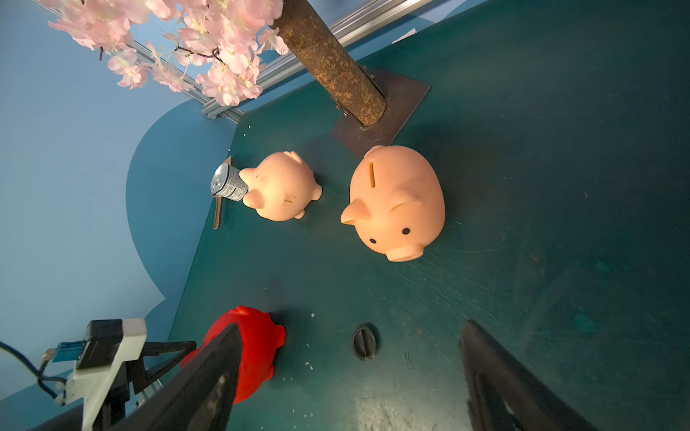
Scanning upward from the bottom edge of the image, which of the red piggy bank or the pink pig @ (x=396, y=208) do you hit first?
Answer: The red piggy bank.
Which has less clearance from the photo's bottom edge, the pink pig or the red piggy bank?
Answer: The red piggy bank.
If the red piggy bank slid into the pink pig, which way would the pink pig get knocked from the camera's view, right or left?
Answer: Right.
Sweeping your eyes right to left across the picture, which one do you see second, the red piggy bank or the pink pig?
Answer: The red piggy bank.
